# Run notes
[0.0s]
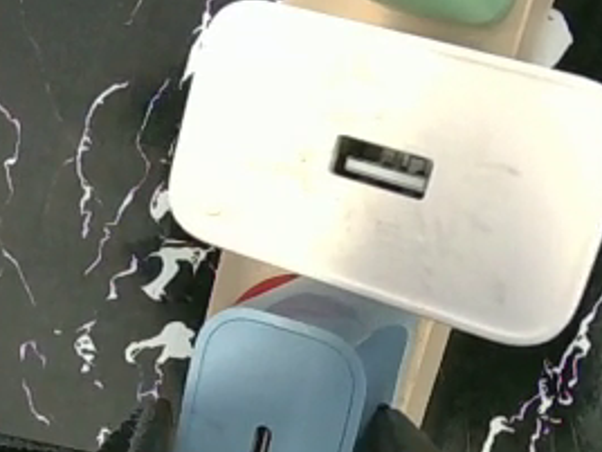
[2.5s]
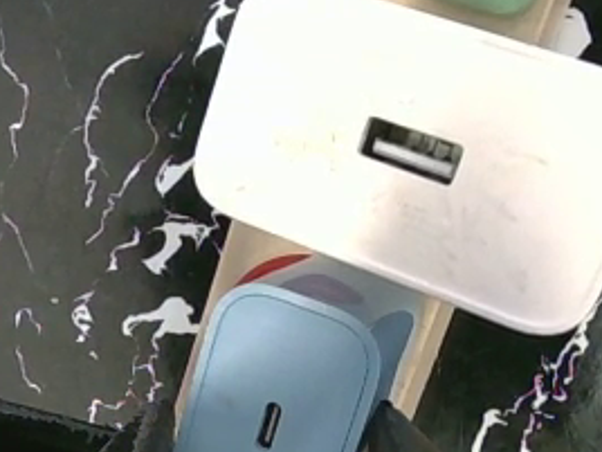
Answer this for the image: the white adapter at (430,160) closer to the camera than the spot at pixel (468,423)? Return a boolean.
True

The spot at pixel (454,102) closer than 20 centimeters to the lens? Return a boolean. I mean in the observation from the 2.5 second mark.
True

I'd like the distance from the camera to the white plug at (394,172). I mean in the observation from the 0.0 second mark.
Around 11.0 centimeters.

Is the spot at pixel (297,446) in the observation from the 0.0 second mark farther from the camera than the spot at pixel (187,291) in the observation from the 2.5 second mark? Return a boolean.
False

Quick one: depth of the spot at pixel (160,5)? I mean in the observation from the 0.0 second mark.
Around 21.4 centimeters.

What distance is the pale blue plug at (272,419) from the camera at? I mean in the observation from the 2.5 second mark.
Around 13.1 centimeters.

